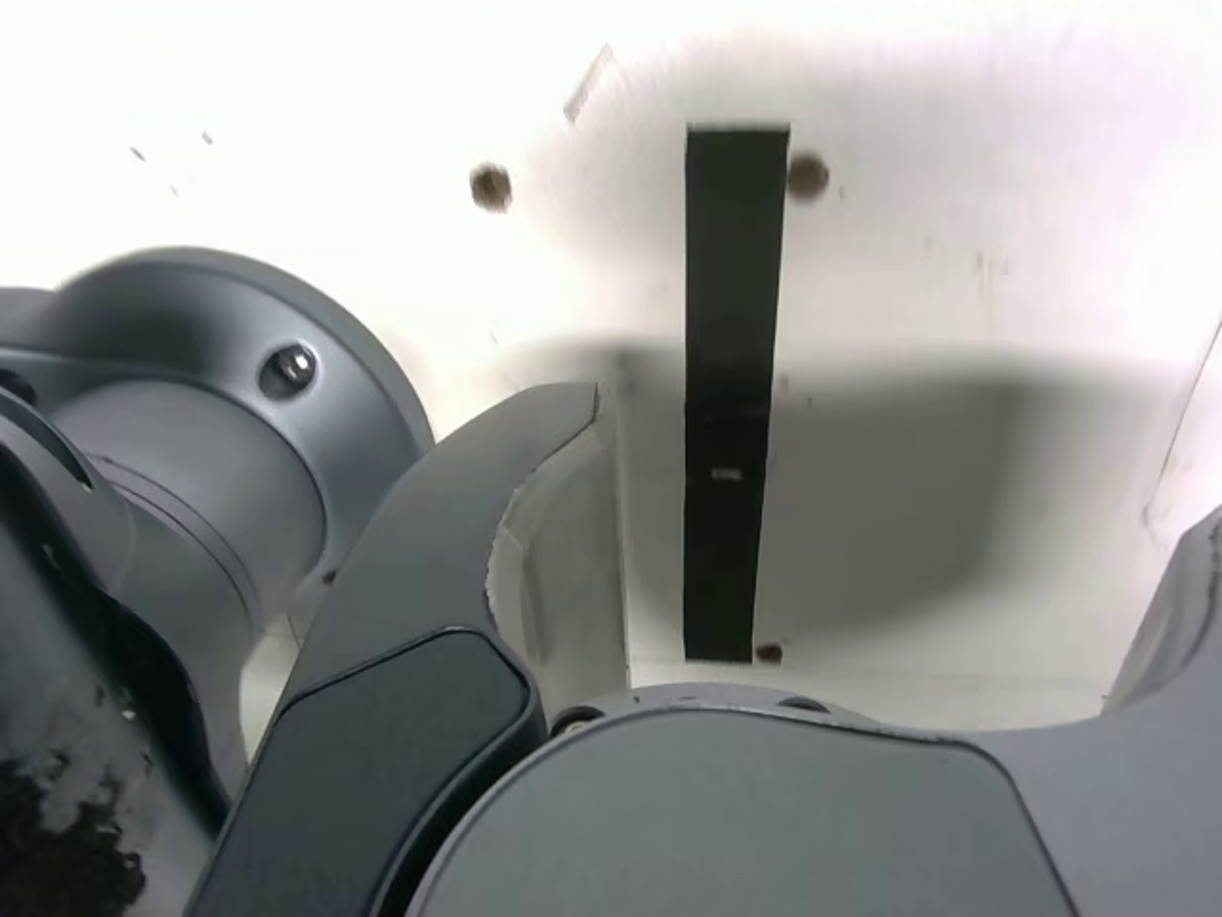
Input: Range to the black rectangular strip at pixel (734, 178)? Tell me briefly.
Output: 14.9 cm.
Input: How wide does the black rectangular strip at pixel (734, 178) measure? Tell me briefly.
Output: 2.0 cm or so.
